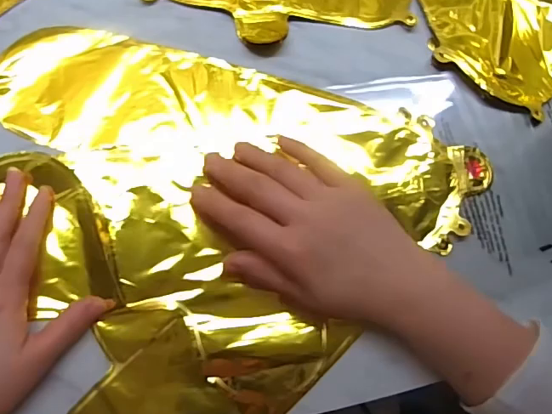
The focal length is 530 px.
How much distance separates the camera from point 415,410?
0.700m

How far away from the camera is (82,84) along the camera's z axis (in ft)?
1.294

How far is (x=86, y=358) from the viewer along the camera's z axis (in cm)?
33.5

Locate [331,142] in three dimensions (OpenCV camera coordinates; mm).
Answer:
(43, -50, 404)

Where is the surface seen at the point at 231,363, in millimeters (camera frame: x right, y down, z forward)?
(-30, 108, 350)

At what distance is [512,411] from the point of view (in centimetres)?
31.8

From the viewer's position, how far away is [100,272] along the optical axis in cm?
34.8

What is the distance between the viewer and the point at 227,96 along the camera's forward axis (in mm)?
408

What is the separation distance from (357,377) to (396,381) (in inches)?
1.14

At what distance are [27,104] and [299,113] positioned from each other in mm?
218

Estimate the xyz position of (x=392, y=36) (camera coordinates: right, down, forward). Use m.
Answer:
(0.106, -0.153, 0.446)

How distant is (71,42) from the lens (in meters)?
0.403

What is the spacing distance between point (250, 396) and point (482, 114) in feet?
1.009

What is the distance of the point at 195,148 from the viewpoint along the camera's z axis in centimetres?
39.3

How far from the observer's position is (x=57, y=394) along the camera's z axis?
12.77 inches
